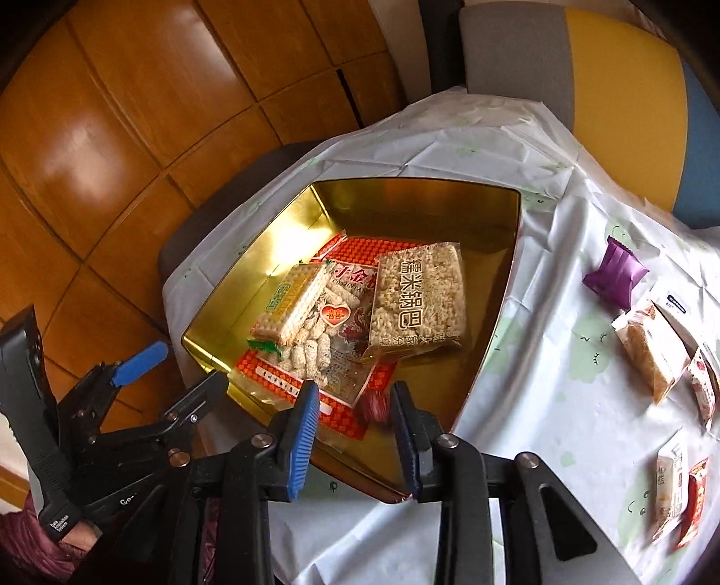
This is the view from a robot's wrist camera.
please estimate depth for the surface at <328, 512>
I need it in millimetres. 166 millimetres
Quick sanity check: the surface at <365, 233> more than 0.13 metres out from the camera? Yes
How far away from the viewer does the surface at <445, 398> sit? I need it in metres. 0.187 metres
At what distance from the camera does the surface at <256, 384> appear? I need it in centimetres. 23.8 centimetres
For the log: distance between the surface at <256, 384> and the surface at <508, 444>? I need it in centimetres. 21.3 centimetres
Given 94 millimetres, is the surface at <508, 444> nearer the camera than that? No
